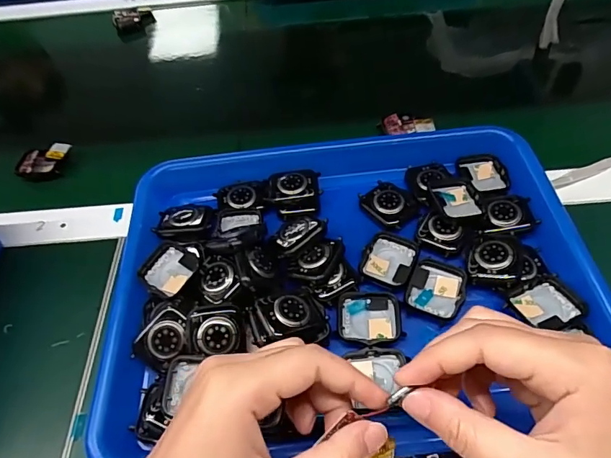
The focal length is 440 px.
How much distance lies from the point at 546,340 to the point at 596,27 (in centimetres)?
85.2

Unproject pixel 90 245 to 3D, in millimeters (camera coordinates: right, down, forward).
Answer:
(-219, 17, 447)

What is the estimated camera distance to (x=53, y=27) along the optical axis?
128.7 centimetres

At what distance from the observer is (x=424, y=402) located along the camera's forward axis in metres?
0.193

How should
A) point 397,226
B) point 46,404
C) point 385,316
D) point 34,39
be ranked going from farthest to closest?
point 34,39, point 46,404, point 397,226, point 385,316

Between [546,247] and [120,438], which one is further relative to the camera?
[546,247]

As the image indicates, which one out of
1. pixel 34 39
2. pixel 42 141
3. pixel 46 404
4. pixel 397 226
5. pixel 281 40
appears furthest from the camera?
pixel 42 141

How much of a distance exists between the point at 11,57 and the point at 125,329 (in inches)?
54.28

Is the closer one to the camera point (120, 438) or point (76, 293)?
point (120, 438)

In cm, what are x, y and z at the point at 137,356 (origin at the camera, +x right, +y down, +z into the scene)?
(-11.1, 8.4, 29.0)

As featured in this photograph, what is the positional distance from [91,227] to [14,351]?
0.404 feet

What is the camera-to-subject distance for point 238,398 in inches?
6.71

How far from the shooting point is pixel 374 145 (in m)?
0.428

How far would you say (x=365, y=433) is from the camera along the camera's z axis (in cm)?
18.8

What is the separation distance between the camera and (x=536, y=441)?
169 millimetres

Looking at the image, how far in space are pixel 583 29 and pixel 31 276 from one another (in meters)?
0.948

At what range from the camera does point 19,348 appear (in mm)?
377

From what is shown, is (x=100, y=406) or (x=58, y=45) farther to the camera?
(x=58, y=45)

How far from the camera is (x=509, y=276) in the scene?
298 mm

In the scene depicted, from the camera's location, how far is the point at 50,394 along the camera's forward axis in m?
0.392

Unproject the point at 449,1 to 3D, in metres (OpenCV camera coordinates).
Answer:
(0.226, -0.358, 0.684)

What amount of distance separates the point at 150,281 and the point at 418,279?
0.193 m

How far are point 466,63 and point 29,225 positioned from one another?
757mm
